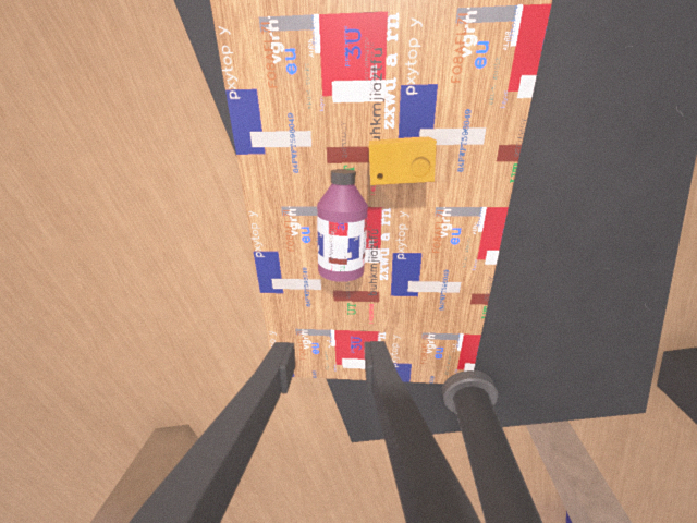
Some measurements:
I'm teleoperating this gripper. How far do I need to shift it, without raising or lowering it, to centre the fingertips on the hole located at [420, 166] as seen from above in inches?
3.1
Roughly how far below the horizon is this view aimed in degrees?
64
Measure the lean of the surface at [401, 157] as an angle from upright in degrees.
90
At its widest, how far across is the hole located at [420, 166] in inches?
0.8
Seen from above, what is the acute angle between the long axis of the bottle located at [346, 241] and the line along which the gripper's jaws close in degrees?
87
